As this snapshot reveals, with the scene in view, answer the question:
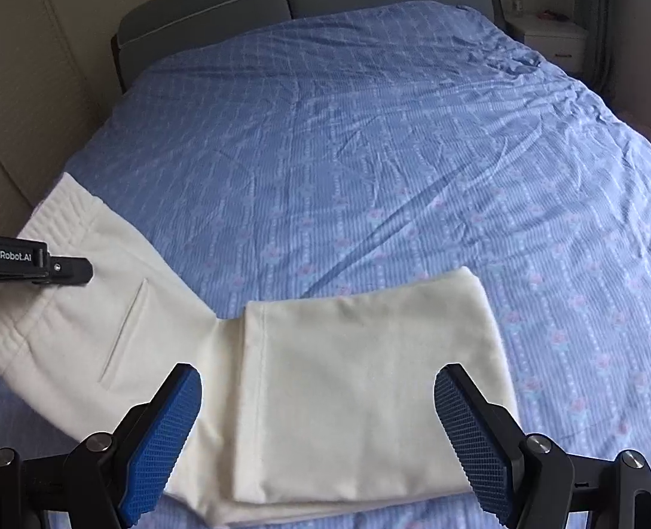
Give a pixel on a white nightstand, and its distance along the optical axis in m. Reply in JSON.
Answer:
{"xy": [544, 33], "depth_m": 1.285}

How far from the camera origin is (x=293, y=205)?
1.978 feet

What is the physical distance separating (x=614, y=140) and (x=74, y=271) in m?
0.925

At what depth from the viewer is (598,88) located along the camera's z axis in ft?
4.453

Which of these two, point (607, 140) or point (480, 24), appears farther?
point (480, 24)

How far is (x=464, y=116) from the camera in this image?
69.8 cm

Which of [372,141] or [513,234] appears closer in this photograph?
[513,234]

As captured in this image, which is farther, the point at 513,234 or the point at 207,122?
the point at 207,122

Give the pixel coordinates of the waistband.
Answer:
(55, 224)

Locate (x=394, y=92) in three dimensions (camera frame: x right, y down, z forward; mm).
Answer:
(169, -419, 818)

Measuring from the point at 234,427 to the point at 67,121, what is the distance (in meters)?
2.126

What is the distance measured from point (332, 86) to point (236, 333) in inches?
28.59

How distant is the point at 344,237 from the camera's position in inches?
21.19

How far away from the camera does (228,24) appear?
1.341m

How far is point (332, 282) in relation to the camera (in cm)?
48.6

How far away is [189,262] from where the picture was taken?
0.567 meters

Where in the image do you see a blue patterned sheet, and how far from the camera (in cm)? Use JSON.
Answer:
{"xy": [401, 152], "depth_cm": 64.5}

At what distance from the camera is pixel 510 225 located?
0.491m

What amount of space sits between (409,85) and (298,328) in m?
0.707

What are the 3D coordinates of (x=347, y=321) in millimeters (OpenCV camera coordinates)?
(25, 66, 427)
